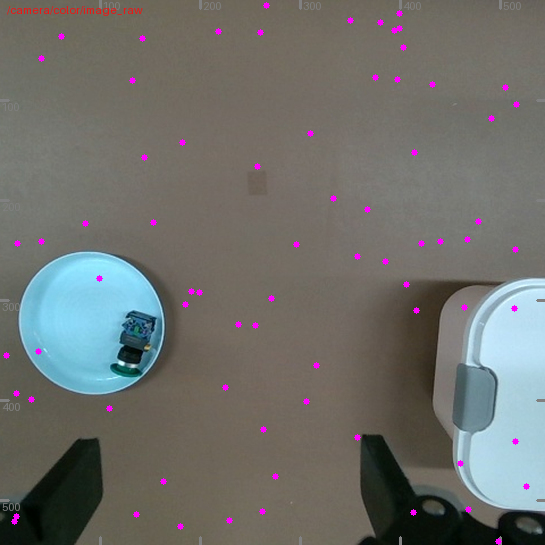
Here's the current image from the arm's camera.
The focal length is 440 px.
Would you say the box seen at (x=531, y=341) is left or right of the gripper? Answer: Right
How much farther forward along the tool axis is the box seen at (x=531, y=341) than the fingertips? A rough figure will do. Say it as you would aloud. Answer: Ten inches
